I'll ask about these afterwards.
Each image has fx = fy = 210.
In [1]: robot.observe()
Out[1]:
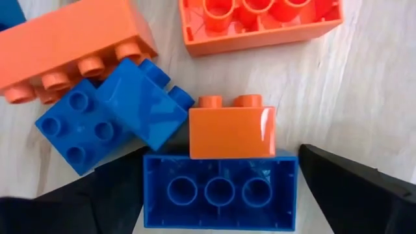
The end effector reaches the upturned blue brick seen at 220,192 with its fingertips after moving 0.006 m to the left, 0.001 m down and 0.029 m back.
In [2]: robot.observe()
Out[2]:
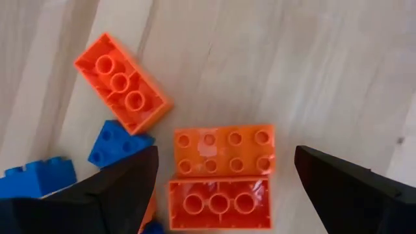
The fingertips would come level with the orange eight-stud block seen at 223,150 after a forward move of 0.018 m.
